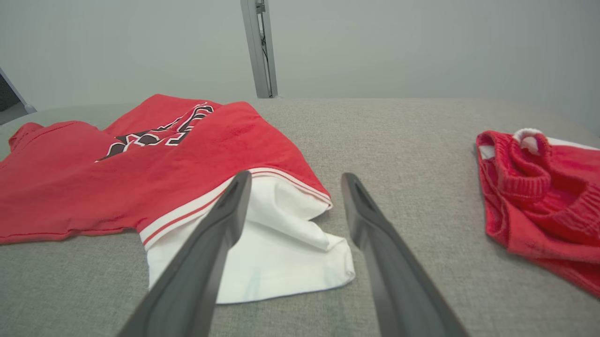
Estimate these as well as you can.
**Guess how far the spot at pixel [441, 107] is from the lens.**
It's about 33.3 centimetres away.

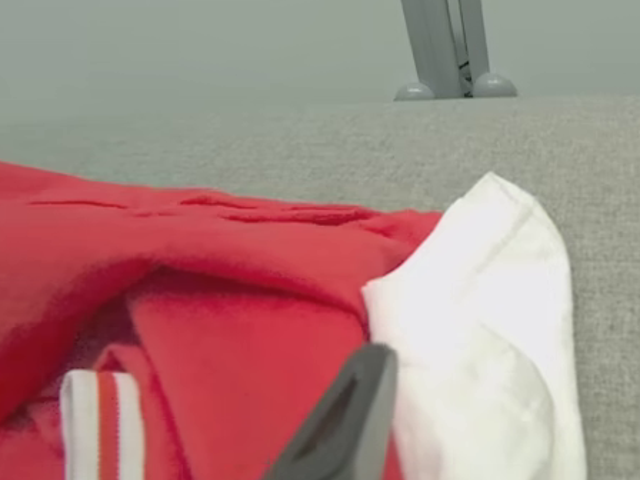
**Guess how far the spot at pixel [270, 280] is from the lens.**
It's about 16.5 centimetres away.

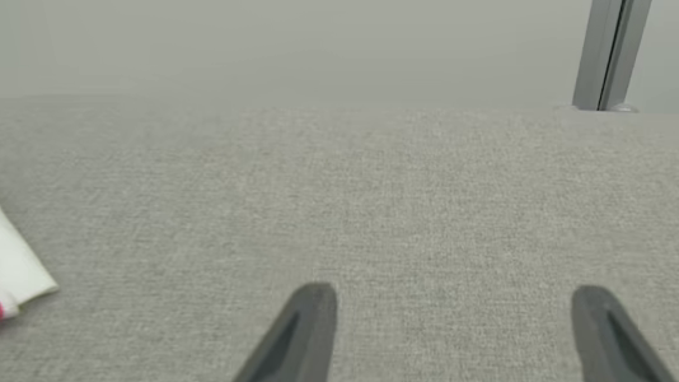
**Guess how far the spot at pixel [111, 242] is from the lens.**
It's about 26.5 centimetres away.

